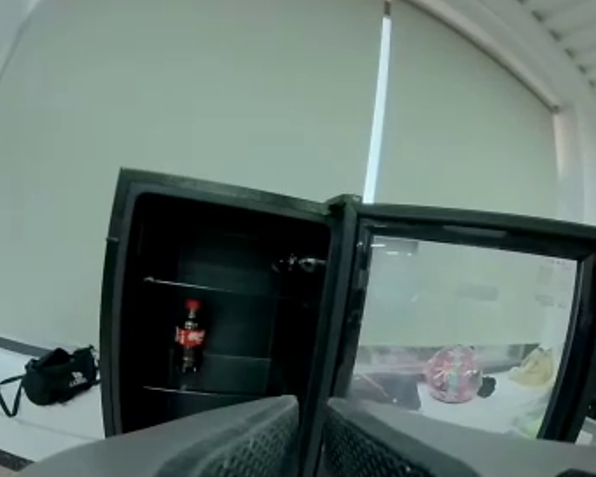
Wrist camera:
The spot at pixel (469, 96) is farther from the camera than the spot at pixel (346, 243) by 35.8 in.
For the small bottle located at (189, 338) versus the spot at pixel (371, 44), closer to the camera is the small bottle located at (189, 338).
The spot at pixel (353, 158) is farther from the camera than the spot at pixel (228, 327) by 17.4 in.
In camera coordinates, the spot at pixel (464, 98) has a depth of 50.7 in.
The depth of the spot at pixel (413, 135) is 46.3 in.
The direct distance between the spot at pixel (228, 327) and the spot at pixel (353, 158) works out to 32.8 in.
